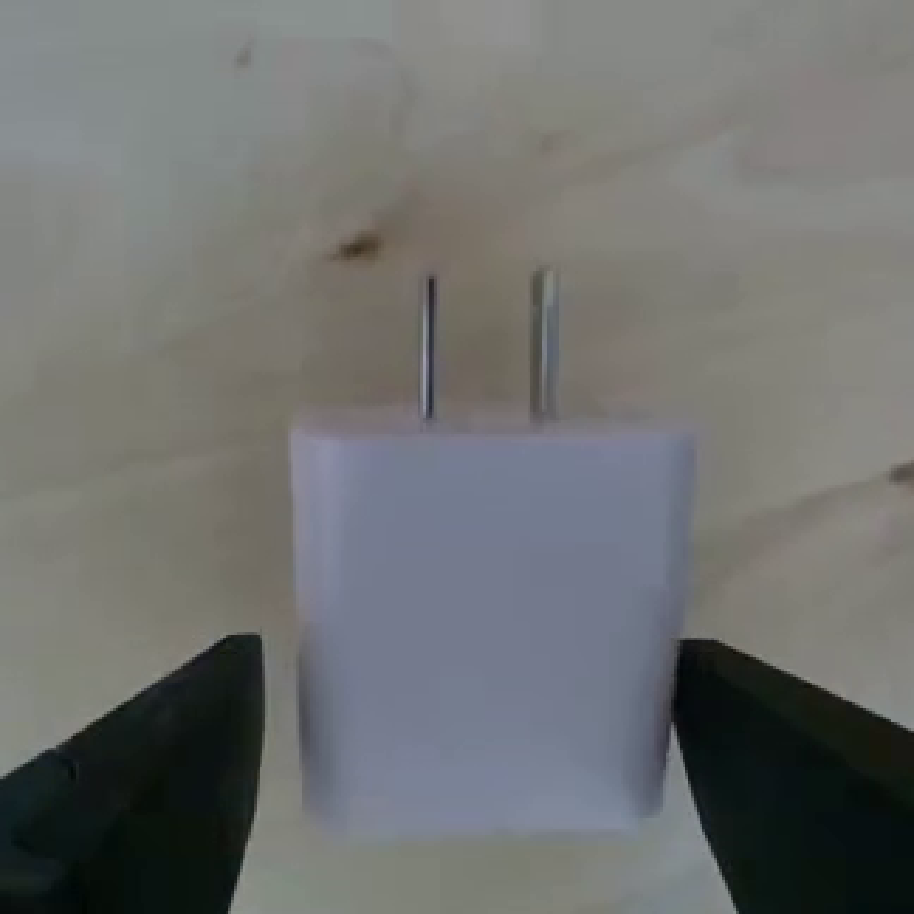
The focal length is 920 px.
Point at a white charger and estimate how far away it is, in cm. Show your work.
Position in the image: (492, 523)
Edge pixels: (297, 559), (686, 548)
Size in pixels = sqrt((686 - 297)^2 + (559 - 548)^2) = 389 px
True size ≈ 3.8 cm
Distance = focal length * true size / size in pixels = 920 * 3.8 / 389 = 9.0 cm
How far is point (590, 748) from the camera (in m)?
0.093
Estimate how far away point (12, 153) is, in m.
0.103
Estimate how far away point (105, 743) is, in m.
0.077
